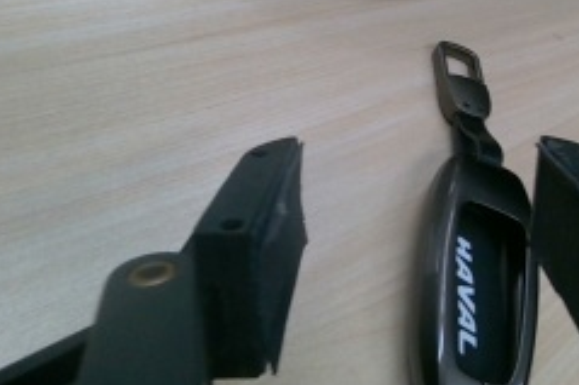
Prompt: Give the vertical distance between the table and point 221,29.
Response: 0 mm

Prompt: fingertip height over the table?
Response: 57 mm

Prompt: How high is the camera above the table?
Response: 142 mm

